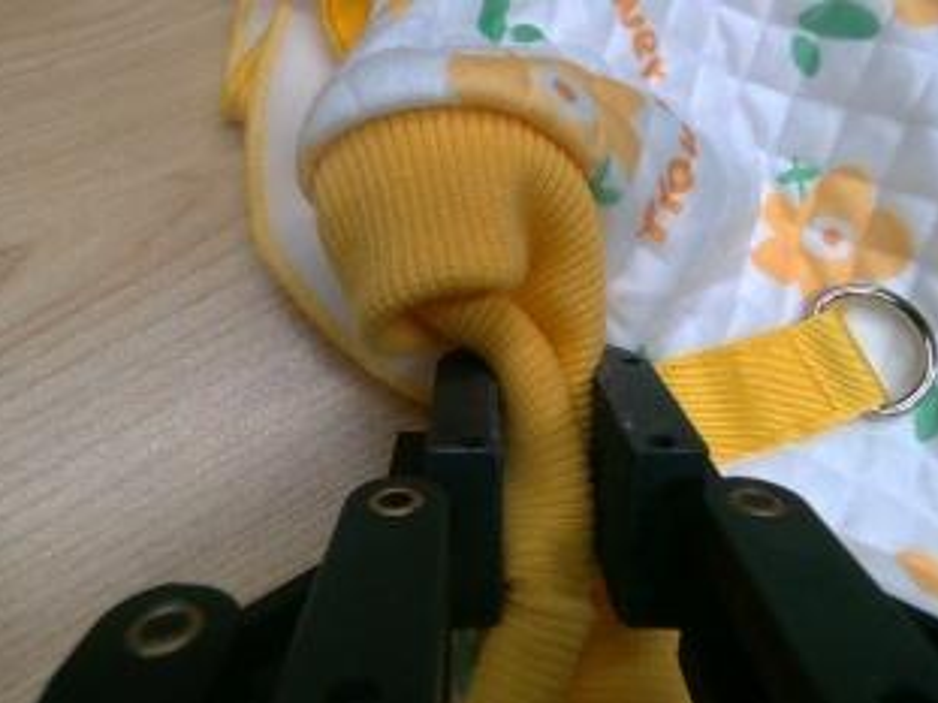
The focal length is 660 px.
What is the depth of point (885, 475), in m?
0.101
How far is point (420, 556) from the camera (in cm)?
6.2
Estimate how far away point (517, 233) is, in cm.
8.3
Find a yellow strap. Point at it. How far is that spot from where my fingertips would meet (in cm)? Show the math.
Where the fingertips would meet: at (529, 406), depth ~ 11.4 cm
Yellow strap: at (773, 387), depth ~ 10.2 cm
Ahead = object depth - fingertip depth = 10.2 - 11.4 = -1.2 cm
Right of the fingertips ~ 3.7 cm
Down from the fingertips ~ -0.4 cm
Total distance = sqrt(ahead**2 + right**2 + down**2) = sqrt((-1.2)**2 + 3.7**2 + (-0.4)**2) = 3.9 cm
